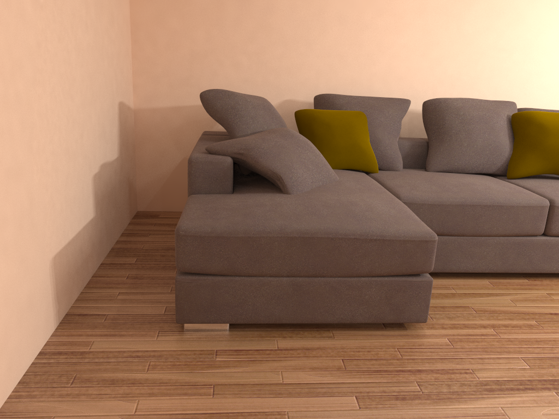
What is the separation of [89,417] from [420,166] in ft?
9.98

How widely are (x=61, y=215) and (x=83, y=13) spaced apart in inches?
45.4

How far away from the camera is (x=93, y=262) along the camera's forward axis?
2964mm

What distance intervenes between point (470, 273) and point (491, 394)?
1.35m

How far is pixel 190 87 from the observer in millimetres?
4049

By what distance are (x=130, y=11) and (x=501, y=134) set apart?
3040mm

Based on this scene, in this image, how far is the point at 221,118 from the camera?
3.28m

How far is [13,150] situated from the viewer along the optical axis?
187 centimetres

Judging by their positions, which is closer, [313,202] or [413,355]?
[413,355]

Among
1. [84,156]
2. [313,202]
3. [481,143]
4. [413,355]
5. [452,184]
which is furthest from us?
[481,143]

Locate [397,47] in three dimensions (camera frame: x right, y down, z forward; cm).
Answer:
(100, -137, 410)

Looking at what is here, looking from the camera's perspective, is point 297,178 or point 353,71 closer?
point 297,178

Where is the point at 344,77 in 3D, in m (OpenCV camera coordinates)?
(0.56, -1.13, 4.13)

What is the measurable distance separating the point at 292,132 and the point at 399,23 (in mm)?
1695

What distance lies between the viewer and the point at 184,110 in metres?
4.10

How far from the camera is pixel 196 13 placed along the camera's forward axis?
3.89m

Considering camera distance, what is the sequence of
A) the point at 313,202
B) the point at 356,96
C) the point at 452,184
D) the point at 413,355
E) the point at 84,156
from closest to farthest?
the point at 413,355, the point at 313,202, the point at 84,156, the point at 452,184, the point at 356,96

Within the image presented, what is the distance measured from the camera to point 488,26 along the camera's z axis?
13.5 ft

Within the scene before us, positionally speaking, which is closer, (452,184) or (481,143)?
(452,184)

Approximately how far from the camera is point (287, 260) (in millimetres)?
2294

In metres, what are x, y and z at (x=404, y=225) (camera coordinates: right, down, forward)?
(0.62, 0.08, 2.40)

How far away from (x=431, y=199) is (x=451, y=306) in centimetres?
65

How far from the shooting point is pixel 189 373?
206cm
